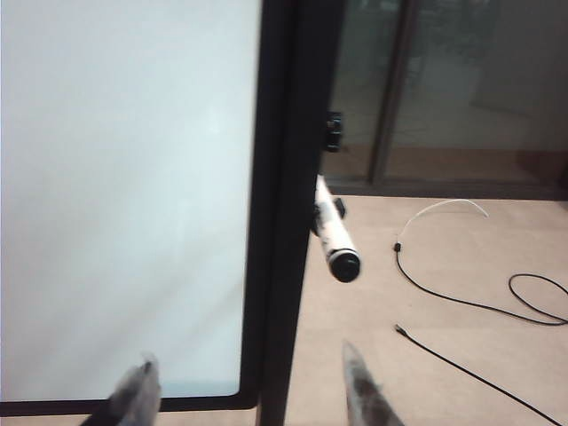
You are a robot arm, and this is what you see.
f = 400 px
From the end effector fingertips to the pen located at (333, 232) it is 121 millimetres.
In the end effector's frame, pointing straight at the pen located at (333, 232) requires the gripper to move down.
